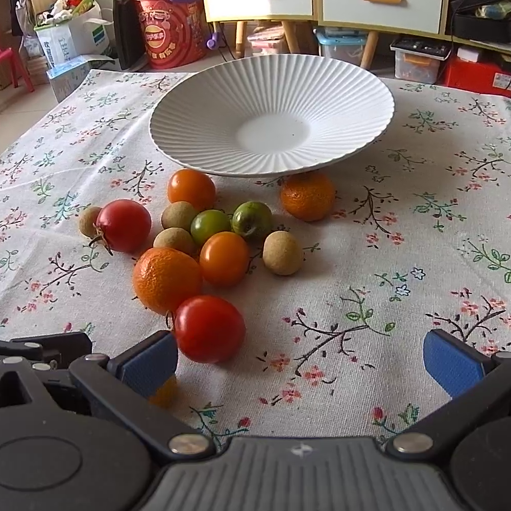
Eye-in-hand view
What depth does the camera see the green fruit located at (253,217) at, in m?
0.237 metres

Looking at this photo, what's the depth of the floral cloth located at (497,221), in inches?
10.0 inches

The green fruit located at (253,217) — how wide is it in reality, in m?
0.026 metres

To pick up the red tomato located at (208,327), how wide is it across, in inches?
1.5 inches

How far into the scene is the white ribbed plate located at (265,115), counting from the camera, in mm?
352 millimetres

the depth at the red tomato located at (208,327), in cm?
18.5 centimetres

